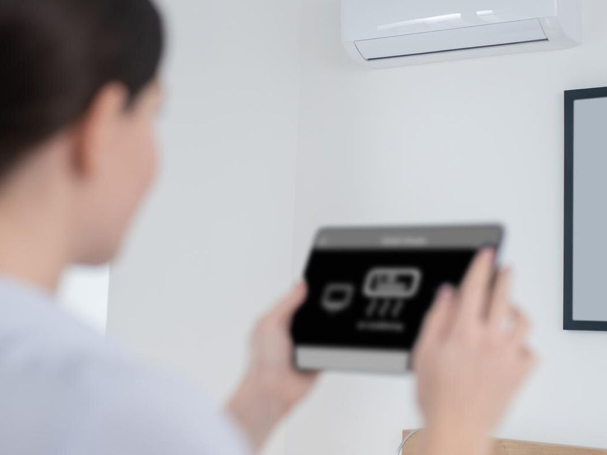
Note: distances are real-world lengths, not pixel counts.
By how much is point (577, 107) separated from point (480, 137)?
0.33 meters

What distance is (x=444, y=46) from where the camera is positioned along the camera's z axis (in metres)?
3.07

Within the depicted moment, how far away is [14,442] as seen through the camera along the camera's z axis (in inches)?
21.7

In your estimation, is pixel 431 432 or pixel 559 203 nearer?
pixel 431 432

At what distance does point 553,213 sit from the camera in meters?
2.96

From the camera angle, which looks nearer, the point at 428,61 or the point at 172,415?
the point at 172,415

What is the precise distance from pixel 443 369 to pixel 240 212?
8.48 ft

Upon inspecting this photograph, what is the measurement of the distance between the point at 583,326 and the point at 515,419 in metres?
0.35

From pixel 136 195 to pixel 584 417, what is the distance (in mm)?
2394

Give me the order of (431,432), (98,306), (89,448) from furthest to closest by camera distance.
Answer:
(98,306)
(431,432)
(89,448)

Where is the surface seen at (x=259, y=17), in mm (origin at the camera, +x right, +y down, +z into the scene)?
(-147, -702, 3372)

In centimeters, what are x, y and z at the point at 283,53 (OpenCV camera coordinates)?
(-7, -60, 347)

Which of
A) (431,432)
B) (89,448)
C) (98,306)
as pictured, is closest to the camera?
(89,448)

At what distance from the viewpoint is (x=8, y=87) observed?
2.01 feet

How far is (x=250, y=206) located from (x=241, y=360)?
0.50 metres

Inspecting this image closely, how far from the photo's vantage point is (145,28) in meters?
0.68

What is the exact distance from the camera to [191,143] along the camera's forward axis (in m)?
3.10

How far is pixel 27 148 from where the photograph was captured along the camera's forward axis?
633 millimetres

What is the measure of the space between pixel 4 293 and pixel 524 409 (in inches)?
99.2

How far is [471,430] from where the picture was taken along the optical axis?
714mm

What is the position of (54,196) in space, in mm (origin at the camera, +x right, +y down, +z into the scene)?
(-161, -20, 655)

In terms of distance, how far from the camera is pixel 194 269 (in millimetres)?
3107
